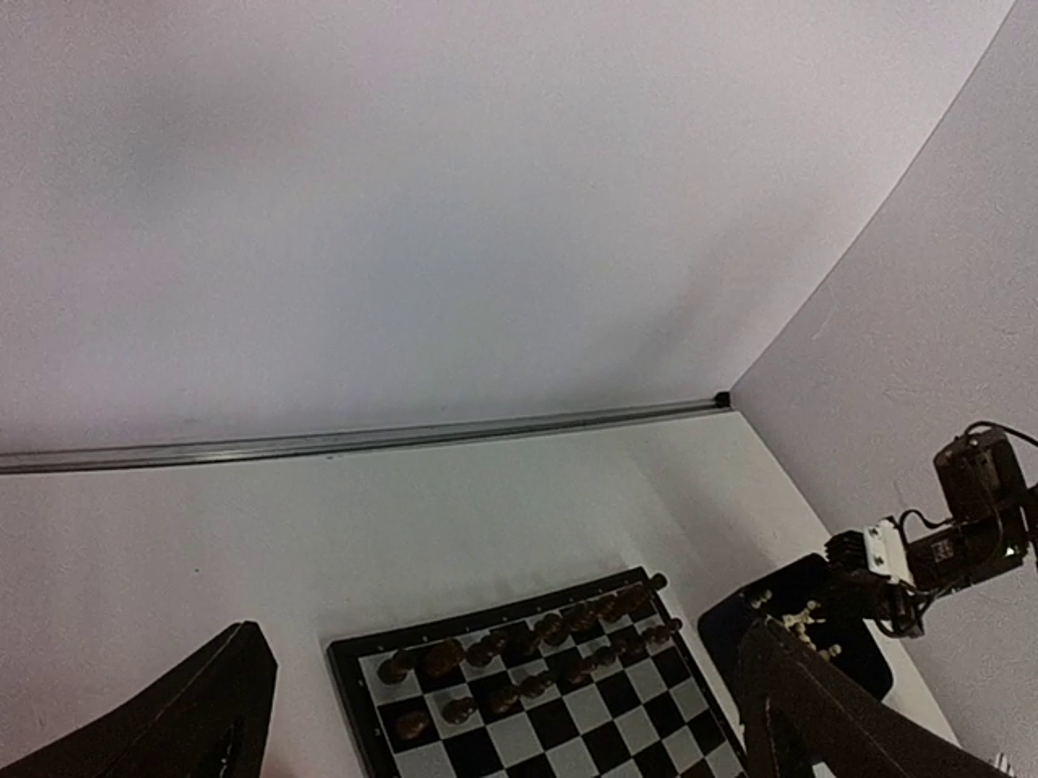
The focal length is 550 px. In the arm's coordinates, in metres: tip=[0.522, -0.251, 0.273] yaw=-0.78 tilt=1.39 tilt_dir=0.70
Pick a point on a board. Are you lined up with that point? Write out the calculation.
Board: at (646, 717)
Where the gripper would land if lowered straight down: below the image
Gap right in the image ≈ 0.232 m
Gap up in the image ≈ 0.088 m
Image right, in the arm's axes = (cos(yaw), sin(yaw)) = (cos(-0.78), sin(-0.78)) = (0.711, -0.703)
Image up, in the arm's axes = (-sin(yaw), cos(yaw)) = (0.703, 0.711)
Move = gap right × image right + gap up × image up = 0.232 × (0.711, -0.703) + 0.088 × (0.703, 0.711) = (0.227, -0.101) m
Goal = tip + move = (0.522, -0.251) + (0.227, -0.101) = (0.749, -0.352) m
Distance to move = √(0.227² + (-0.101)²) = 0.248 m
Lined up (within 0.02 m)? 0.248 ≥ 0.02, so no
